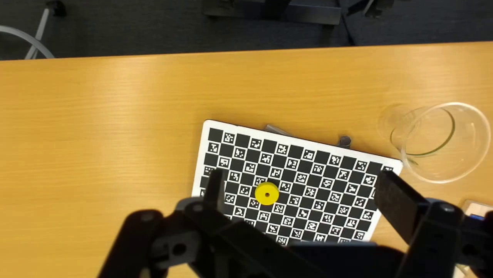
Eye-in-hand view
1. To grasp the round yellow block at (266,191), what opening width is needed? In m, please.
0.04 m
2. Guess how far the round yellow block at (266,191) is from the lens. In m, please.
0.43 m
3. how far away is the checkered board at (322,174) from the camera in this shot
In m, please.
0.43 m
